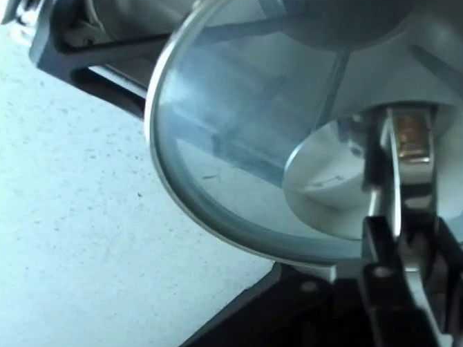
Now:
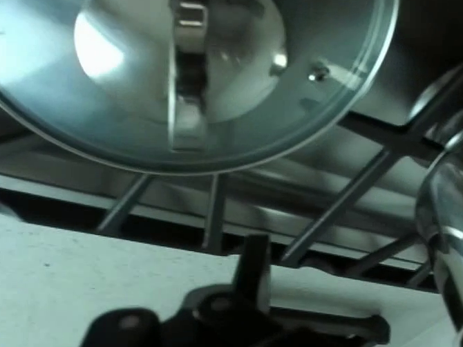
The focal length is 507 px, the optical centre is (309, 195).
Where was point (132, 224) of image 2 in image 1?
hidden
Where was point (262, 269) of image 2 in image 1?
on the gripper
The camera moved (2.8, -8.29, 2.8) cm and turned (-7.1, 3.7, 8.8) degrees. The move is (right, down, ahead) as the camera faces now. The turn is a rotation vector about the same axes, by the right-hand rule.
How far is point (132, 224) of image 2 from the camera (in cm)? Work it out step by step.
Same point in image 1: hidden, so can't triangulate
Depth ~ 32.6 cm
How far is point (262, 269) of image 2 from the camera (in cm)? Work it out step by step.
Same point in image 1: it moves with the camera, so can't triangulate
Depth ~ 13.3 cm
